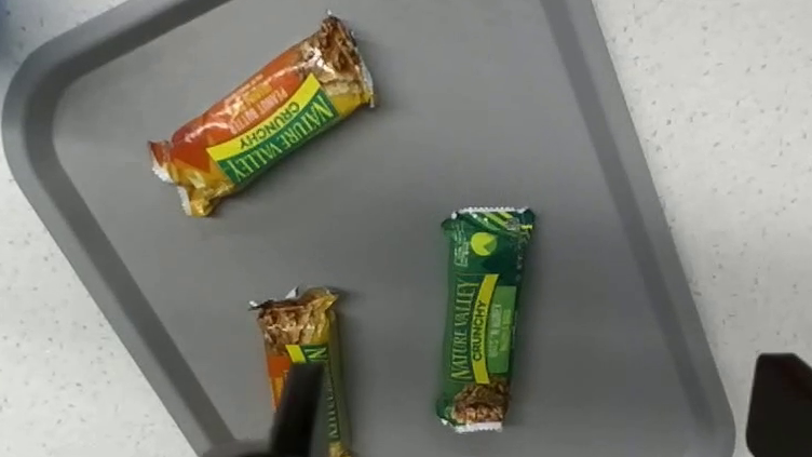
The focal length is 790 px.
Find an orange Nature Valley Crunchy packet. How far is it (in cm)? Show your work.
Location: (310, 89)
Edges: (175, 184), (359, 53)
Span in the image = sqrt((359 - 175)^2 + (184 - 53)^2) = 226 px
Physical span: about 11.6 cm
Depth = focal length * physical span / span in the image = 790 * 11.6 / 226 = 40.5 cm
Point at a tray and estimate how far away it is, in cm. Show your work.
Location: (497, 126)
Edges: (123, 341), (645, 163)
Span in the image = sqrt((645 - 123)^2 + (341 - 163)^2) = 552 px
Physical span: about 30.4 cm
Depth = focal length * physical span / span in the image = 790 * 30.4 / 552 = 43.5 cm
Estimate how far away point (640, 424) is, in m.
0.499
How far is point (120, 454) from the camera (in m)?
0.492
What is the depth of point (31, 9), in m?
0.397
